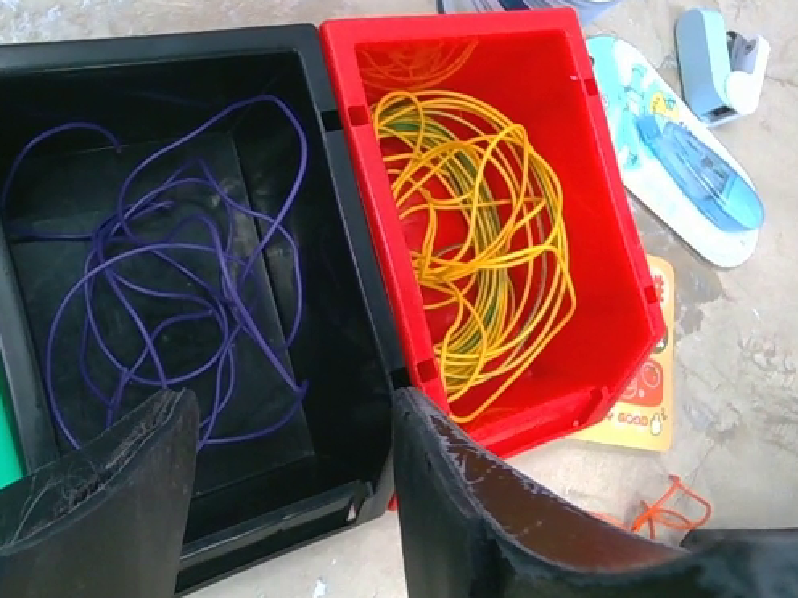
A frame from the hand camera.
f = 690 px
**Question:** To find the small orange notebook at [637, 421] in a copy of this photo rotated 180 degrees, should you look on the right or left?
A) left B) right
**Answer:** A)

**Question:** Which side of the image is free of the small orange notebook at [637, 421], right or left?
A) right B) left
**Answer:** B)

